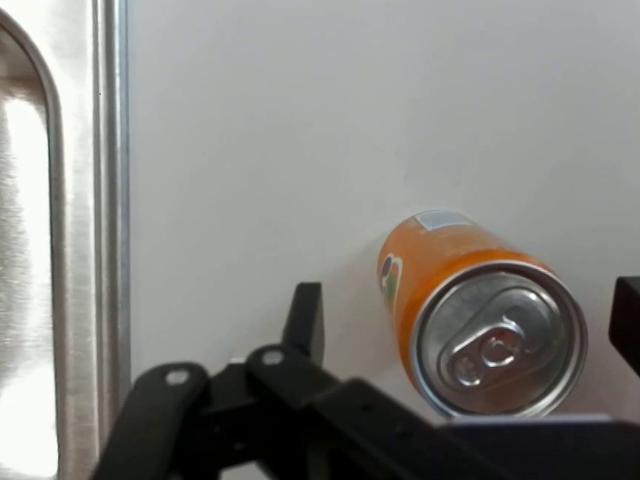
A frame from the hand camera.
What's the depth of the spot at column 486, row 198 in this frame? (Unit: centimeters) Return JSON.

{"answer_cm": 24.9}

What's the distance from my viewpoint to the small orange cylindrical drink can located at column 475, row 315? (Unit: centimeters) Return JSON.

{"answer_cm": 15.1}

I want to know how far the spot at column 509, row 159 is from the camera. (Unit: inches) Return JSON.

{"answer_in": 9.7}

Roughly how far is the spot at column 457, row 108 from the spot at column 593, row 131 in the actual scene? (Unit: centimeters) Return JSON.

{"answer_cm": 6.5}

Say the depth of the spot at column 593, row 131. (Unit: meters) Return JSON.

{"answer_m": 0.243}

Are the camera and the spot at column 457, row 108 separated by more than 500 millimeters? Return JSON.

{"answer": false}

